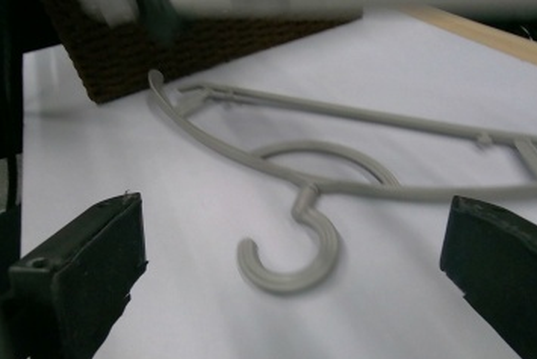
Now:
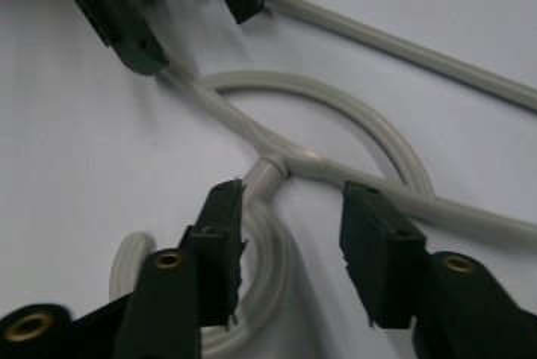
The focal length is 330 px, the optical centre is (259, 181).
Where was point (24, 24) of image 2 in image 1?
[100, 146]
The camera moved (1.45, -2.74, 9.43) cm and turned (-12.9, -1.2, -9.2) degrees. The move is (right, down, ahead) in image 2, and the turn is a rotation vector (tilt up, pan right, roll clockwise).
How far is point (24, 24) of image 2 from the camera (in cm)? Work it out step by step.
Same point in image 1: (100, 146)
Lens distortion: small
Corrected for the turn = (100, 146) rotated by (12.9, 1.2, 9.2) degrees = (113, 42)
Disparity in x = 113 - 24 = 89 px
Pixels from centre = 113 - 259 = -146 px
Depth = (focal length · move right - pixels from centre · move ahead) / disparity = (330 · 1.45 - (-146) · 9.43) / 89 = (478.5 - (-1376.78)) / 89 = 1855.28 / 89 = 20.8 cm
